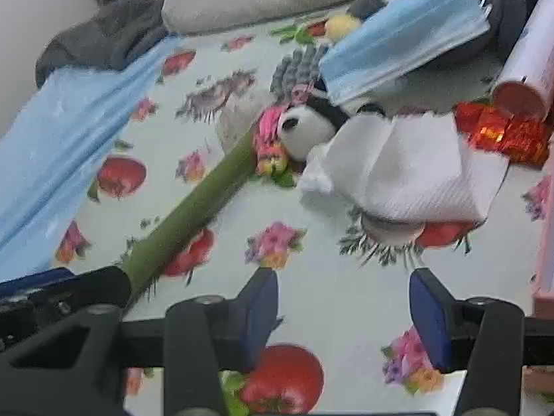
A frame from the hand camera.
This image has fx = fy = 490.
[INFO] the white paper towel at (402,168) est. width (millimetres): 90
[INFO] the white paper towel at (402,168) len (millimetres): 181
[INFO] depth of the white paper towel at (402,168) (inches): 16
